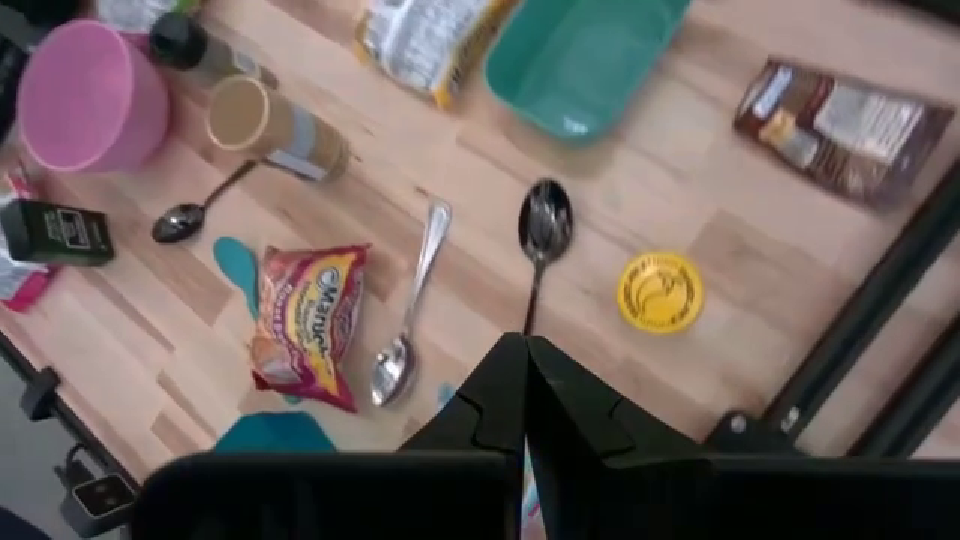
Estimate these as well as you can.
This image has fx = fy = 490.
(1) If the camera faces along -z, as in OpenGL, which would have the larger z coordinate, the red ramen packet at pixel (306,318) or the yellow-lidded jar?
Solution: The yellow-lidded jar.
(2) If paper is unrolled rightward across the image from beyond both, which of the yellow-lidded jar or the brown packet at pixel (840,110) vanishes under it first?
Solution: The yellow-lidded jar.
(3) Suppose I mirror this picture across its horizontal axis. Would the red ramen packet at pixel (306,318) then appear on the left or right?
Solution: Left.
(4) In a horizontally flipped copy of this photo, is the yellow-lidded jar to the right or left of the red ramen packet at pixel (306,318)?
Solution: Left.
(5) Would the yellow-lidded jar need a longer hook than the red ramen packet at pixel (306,318) to pull it in to the camera?
Solution: No.
(6) Trimming the picture strip by strip from its bottom, does the brown packet at pixel (840,110) survive longer than the yellow-lidded jar?
Solution: Yes.
